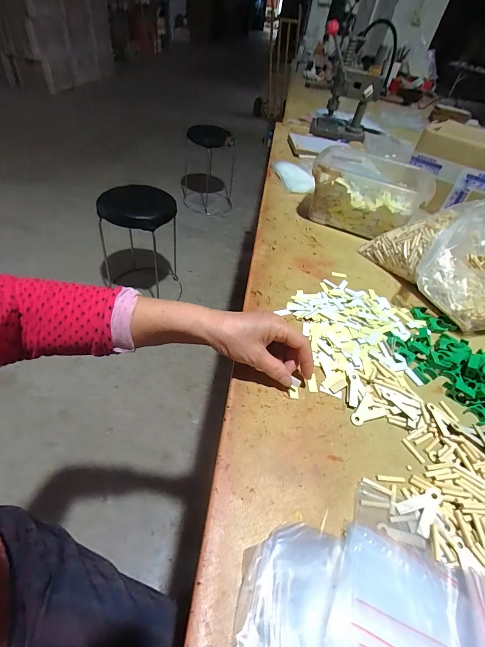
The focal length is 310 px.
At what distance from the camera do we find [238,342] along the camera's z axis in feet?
1.11

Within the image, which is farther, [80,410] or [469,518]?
[80,410]

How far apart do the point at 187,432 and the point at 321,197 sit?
2.700 feet

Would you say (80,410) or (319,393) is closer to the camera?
(319,393)

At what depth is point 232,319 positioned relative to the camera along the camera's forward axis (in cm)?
34.5

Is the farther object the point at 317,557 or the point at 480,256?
the point at 480,256

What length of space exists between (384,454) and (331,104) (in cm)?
124.3

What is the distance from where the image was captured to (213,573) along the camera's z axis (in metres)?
0.25

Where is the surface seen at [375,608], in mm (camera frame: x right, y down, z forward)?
(103, 221, 237)

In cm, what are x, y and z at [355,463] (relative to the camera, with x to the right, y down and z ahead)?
(12.1, 15.0, 32.7)

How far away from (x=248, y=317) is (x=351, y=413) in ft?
0.56

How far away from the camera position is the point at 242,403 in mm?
355

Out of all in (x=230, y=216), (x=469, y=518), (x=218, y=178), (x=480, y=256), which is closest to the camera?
(x=469, y=518)

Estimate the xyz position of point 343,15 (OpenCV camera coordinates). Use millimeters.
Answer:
(603, -1847, 1835)

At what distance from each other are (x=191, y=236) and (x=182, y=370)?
911mm

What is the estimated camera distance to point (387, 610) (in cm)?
23.7

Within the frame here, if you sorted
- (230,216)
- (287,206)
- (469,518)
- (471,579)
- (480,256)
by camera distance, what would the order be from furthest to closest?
(230,216) > (287,206) > (480,256) > (469,518) > (471,579)

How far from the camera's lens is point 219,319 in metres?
0.34

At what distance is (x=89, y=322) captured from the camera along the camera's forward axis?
0.33 meters

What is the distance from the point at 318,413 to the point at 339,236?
435 mm

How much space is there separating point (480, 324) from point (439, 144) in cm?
51.1

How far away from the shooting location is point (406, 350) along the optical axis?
44.0 centimetres

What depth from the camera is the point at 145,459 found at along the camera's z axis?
0.96 m
